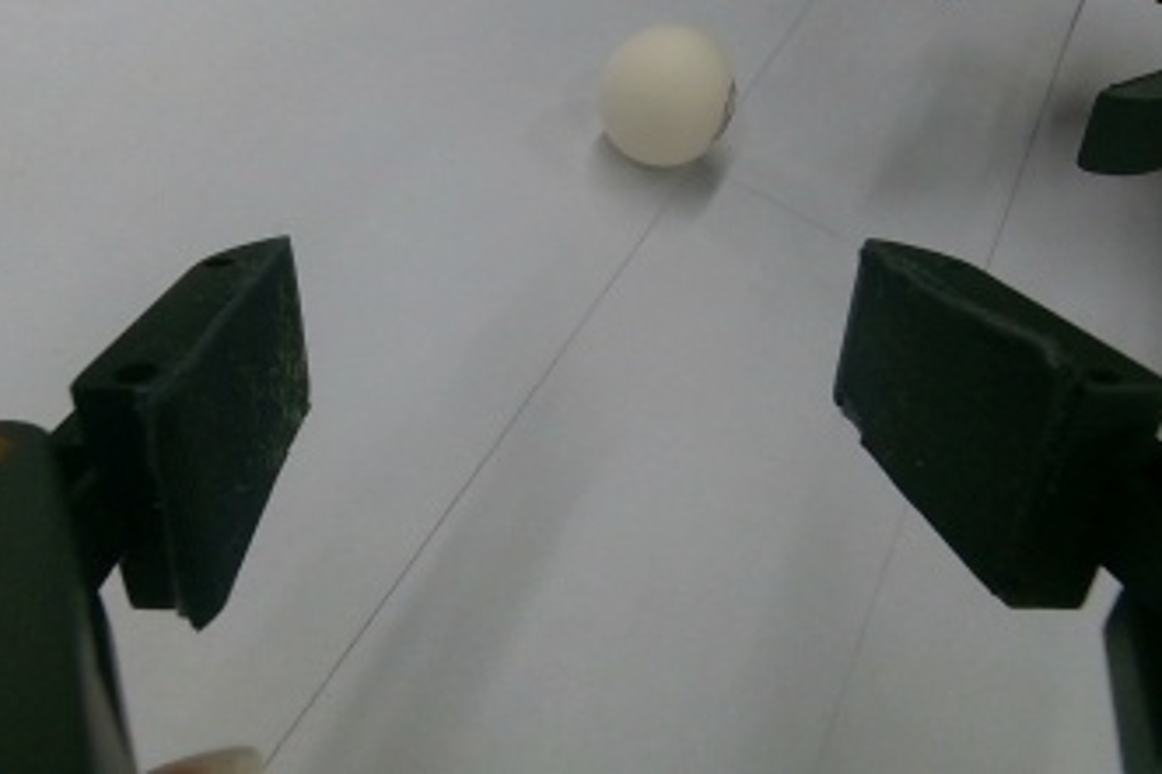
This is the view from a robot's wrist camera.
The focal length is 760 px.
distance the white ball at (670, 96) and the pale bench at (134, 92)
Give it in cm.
16.2 cm
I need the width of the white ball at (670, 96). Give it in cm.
3.8 cm
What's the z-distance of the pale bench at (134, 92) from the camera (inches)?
9.2 in
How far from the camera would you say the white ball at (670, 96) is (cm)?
20.9 cm
